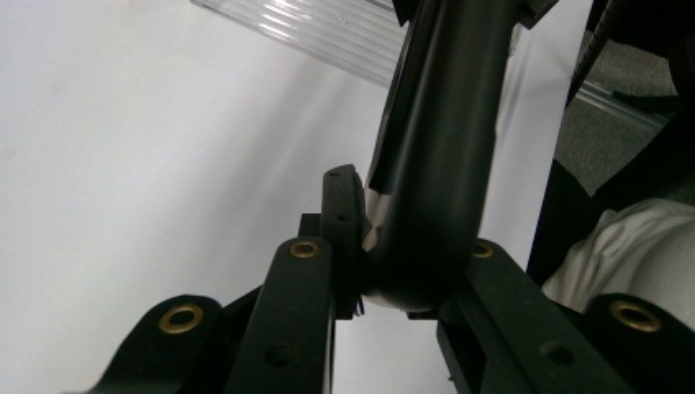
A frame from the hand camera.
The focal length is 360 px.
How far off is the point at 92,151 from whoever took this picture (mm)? 244 millimeters
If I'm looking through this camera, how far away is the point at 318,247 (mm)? 79 millimeters
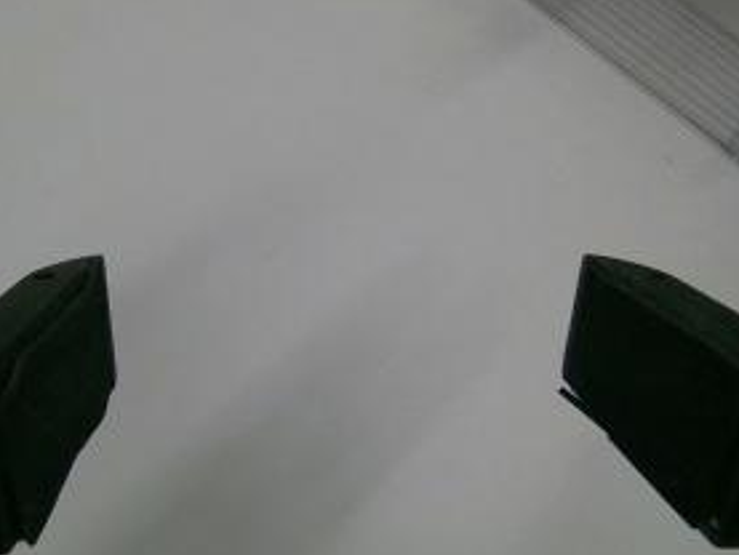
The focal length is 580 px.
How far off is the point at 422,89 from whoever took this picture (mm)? 268 millimeters
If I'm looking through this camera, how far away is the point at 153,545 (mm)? 151 millimeters
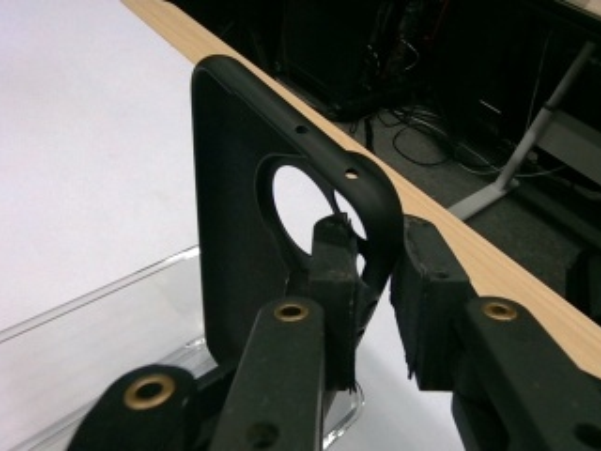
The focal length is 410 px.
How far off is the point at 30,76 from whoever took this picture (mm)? 396 millimeters
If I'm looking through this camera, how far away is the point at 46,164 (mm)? 315 millimeters
